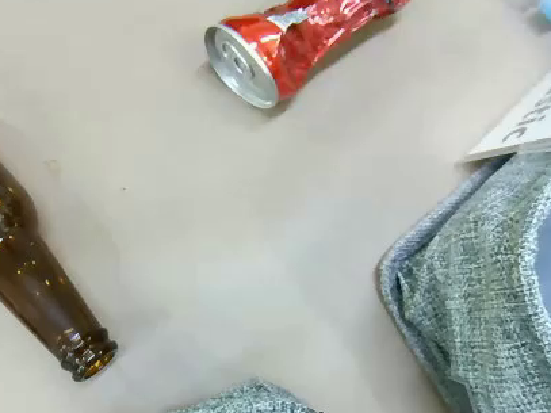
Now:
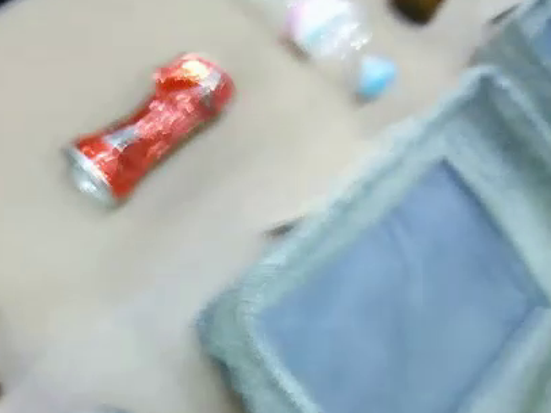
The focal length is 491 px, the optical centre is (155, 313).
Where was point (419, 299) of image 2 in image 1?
out of view
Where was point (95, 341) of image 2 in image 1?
[247, 290]
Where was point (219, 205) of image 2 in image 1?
[406, 123]
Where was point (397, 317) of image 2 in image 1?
out of view
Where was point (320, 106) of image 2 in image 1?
[503, 24]
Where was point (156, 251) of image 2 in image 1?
[329, 173]
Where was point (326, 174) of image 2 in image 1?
[521, 102]
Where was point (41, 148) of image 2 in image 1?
[171, 38]
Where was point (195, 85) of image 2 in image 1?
out of view
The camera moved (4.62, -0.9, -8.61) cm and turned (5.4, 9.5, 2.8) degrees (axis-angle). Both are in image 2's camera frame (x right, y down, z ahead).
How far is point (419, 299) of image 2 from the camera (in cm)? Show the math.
Match in image 1: out of view, so can't triangulate
Depth ≈ 32.9 cm
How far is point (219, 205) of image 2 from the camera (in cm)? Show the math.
Match in image 1: (406, 123)
Lens distortion: too large to triangulate
Depth ≈ 34.7 cm
